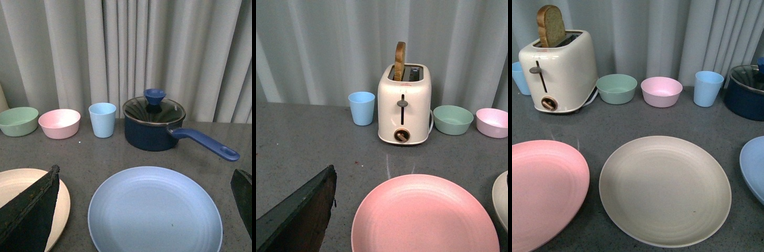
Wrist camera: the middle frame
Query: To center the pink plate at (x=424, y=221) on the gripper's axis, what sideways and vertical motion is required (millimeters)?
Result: Approximately 29 millimetres to the right and 256 millimetres down.
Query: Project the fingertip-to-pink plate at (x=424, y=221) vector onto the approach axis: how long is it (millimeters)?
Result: The pink plate at (x=424, y=221): 161 millimetres.
